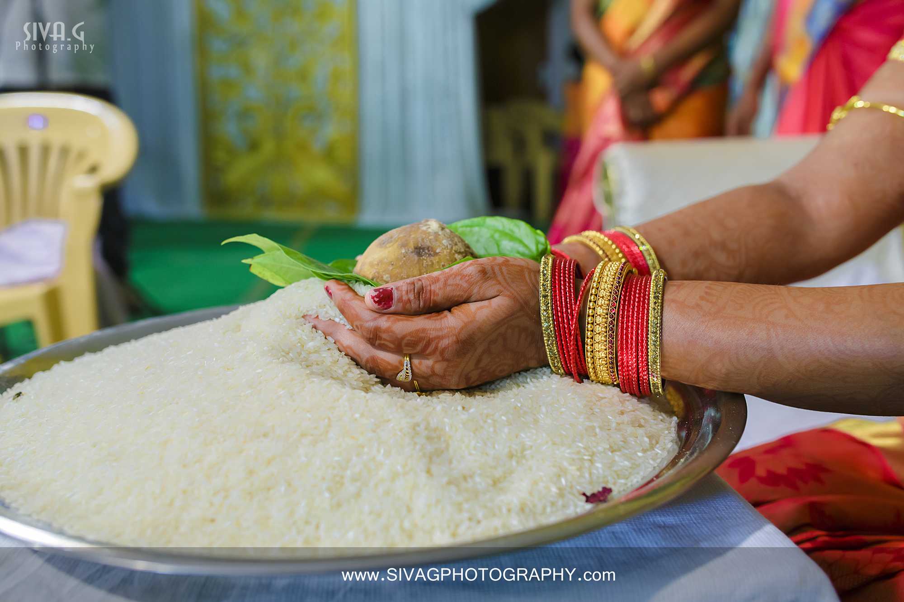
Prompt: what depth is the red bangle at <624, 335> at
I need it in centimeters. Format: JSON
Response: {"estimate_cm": 54.5}

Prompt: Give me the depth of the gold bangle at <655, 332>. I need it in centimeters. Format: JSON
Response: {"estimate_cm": 54.1}

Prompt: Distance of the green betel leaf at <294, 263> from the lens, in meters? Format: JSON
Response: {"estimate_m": 0.613}

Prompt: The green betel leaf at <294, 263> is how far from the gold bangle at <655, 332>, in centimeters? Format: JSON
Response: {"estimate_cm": 22.5}

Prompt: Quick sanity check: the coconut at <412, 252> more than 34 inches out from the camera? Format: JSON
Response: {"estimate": false}

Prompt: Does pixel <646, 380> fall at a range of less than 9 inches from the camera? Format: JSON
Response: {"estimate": false}

